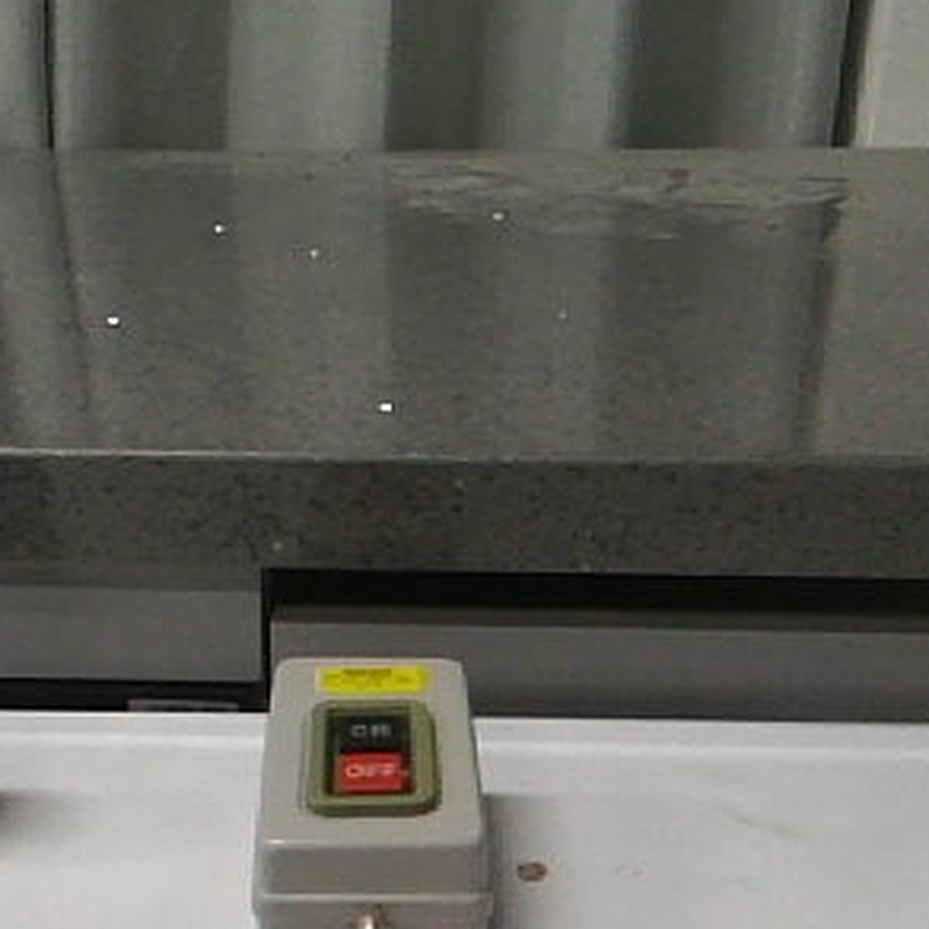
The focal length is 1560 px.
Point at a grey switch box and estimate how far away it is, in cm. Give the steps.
Location: (377, 812)
Edge pixels: (260, 829), (492, 834)
Size in pixels = √((492 − 260)² + (834 − 829)²) = 232 px
True size ≈ 5.7 cm
Distance = focal length × true size ÷ size in pixels = 1560 × 5.7 ÷ 232 = 38.3 cm
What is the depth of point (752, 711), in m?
0.53
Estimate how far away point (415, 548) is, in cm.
49.9
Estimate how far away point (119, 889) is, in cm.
44.7
